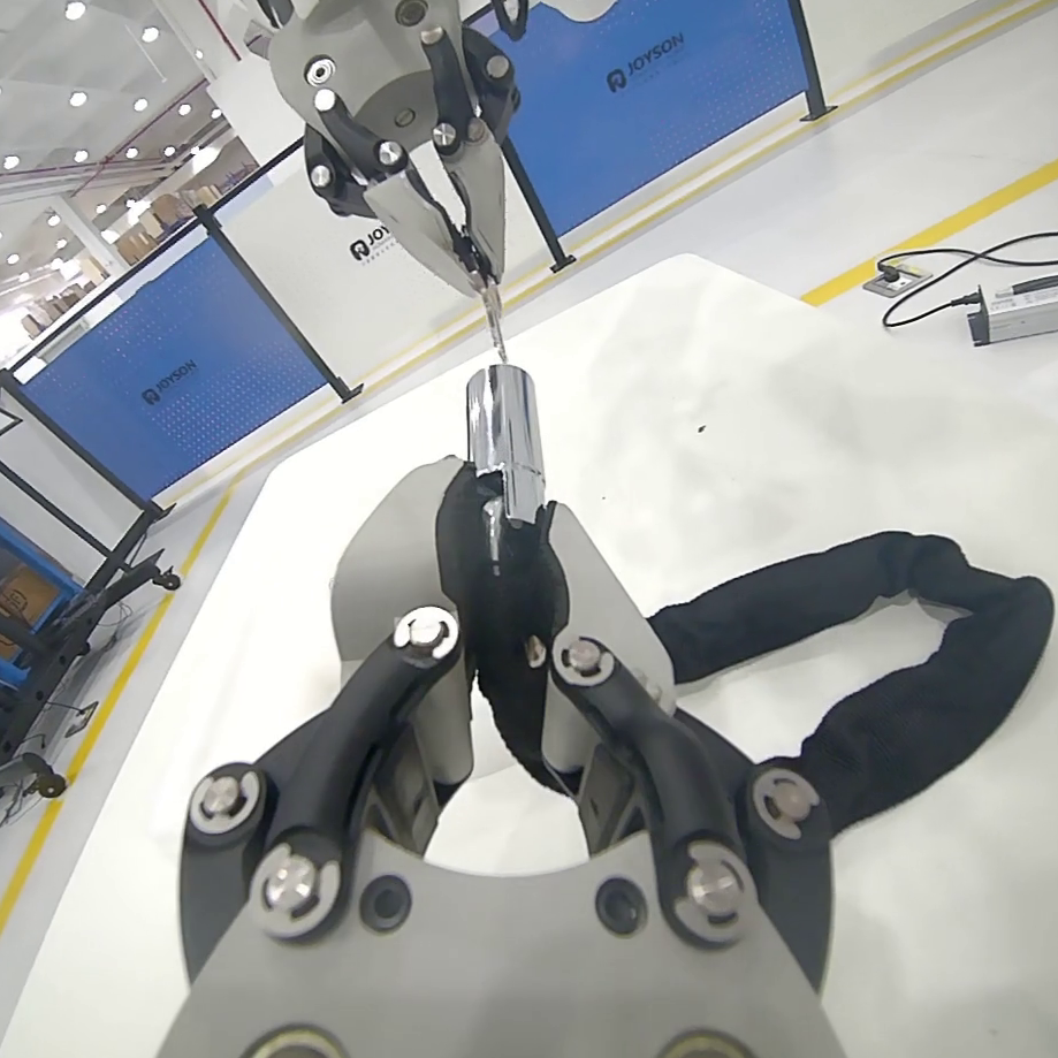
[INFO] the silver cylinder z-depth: 13 cm.
